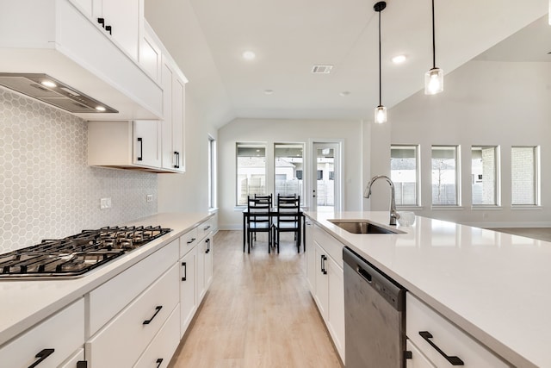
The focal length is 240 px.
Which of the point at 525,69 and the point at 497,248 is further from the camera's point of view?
the point at 525,69

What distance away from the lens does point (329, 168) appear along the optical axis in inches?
257

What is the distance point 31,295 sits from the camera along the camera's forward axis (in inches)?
27.8

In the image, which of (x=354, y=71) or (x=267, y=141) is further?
(x=267, y=141)

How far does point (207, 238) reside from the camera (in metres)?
2.47

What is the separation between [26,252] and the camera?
106cm

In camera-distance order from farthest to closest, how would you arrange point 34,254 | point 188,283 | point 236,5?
point 236,5
point 188,283
point 34,254

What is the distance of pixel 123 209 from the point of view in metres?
2.06

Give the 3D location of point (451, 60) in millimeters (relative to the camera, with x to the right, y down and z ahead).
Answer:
(2484, -1737, 3432)

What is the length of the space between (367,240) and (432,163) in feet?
21.9

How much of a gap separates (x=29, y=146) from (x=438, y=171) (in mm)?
8033

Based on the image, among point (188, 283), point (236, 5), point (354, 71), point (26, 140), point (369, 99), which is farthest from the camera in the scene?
point (369, 99)

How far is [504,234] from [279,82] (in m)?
3.59

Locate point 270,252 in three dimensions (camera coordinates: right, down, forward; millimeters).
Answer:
(-83, 1197, 4281)

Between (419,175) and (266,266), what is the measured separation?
5388 millimetres

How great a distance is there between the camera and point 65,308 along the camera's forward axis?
2.36ft

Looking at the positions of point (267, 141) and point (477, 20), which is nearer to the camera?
point (477, 20)

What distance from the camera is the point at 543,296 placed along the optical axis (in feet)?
2.24

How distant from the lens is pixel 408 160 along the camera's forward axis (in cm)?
683

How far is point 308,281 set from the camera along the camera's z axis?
2621 millimetres

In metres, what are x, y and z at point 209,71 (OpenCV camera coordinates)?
(-0.95, -1.62, 3.50)

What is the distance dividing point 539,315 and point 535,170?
9113 mm

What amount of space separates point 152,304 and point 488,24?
4009 millimetres
